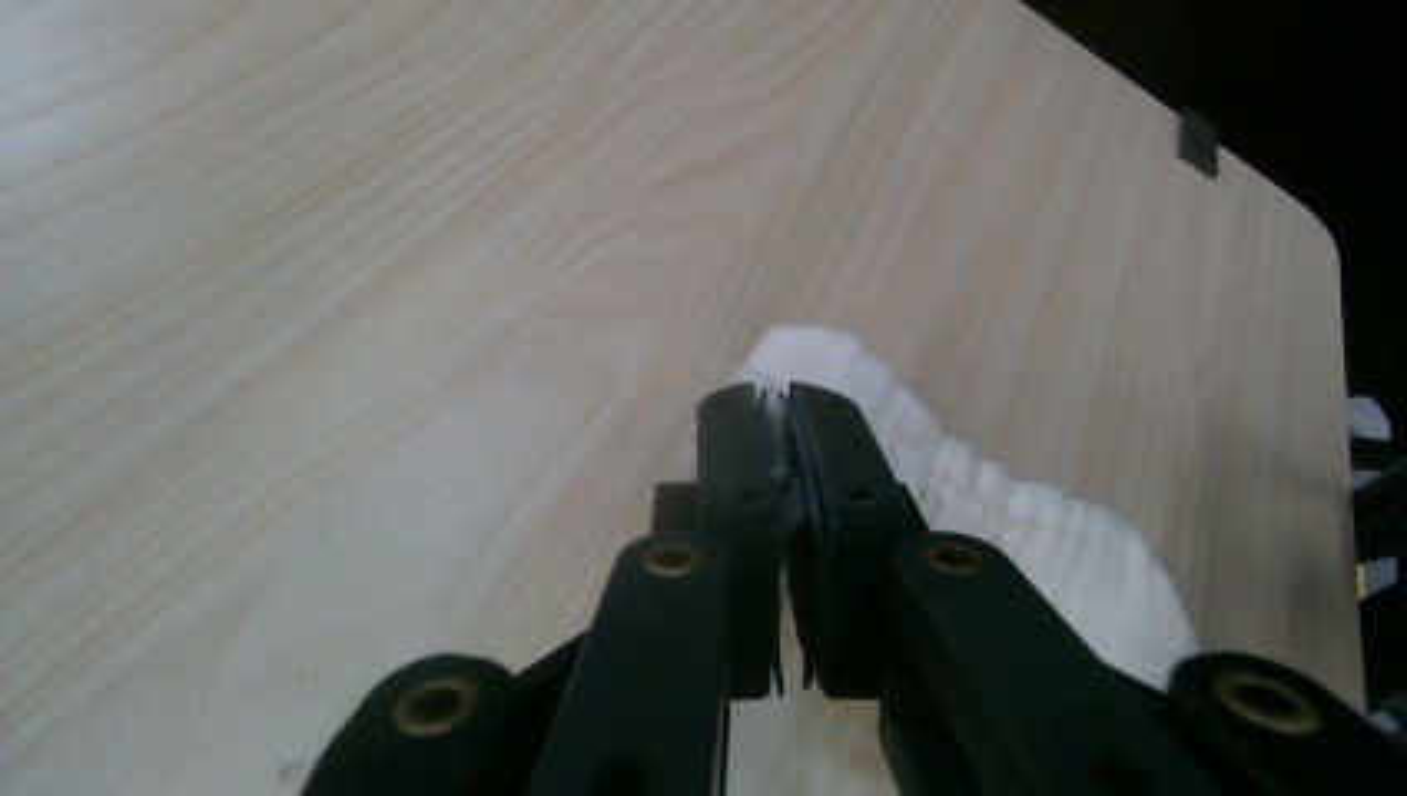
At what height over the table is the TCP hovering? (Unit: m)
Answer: About 0.056 m
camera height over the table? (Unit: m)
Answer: About 0.150 m
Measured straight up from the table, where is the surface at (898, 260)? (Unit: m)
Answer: About 0.000 m
